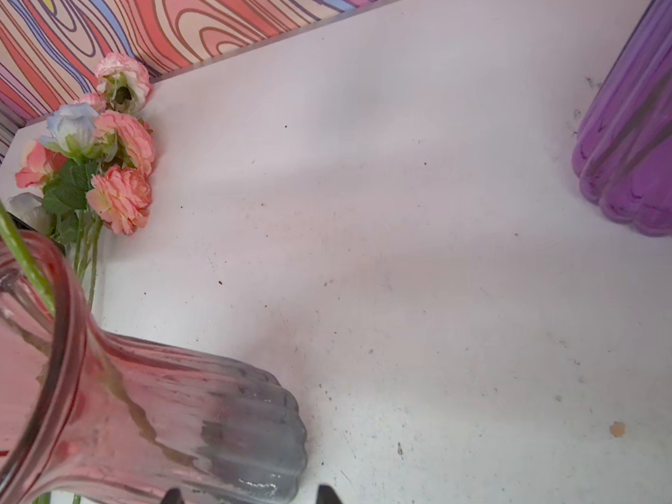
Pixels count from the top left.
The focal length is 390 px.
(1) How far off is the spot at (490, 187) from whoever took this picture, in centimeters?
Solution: 32.6 centimeters
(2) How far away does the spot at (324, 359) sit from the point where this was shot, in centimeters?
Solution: 29.5 centimeters
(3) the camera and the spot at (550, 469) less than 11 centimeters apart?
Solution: Nope
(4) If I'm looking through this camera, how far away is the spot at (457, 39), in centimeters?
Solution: 40.3 centimeters
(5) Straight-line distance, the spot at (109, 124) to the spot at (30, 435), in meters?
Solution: 0.407 meters
